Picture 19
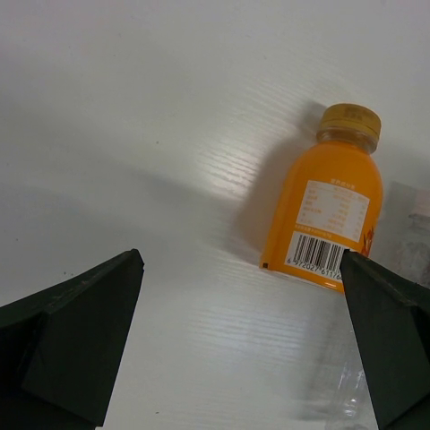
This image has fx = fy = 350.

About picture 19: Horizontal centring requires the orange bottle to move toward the left.
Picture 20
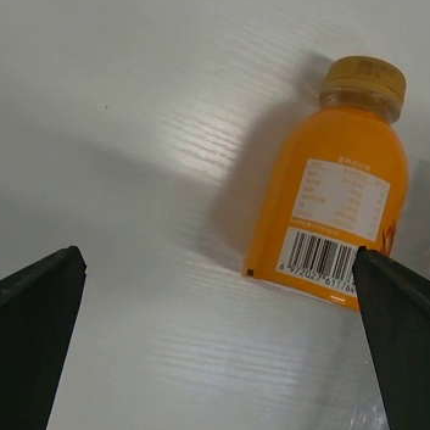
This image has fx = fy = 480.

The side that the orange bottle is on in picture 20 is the right.
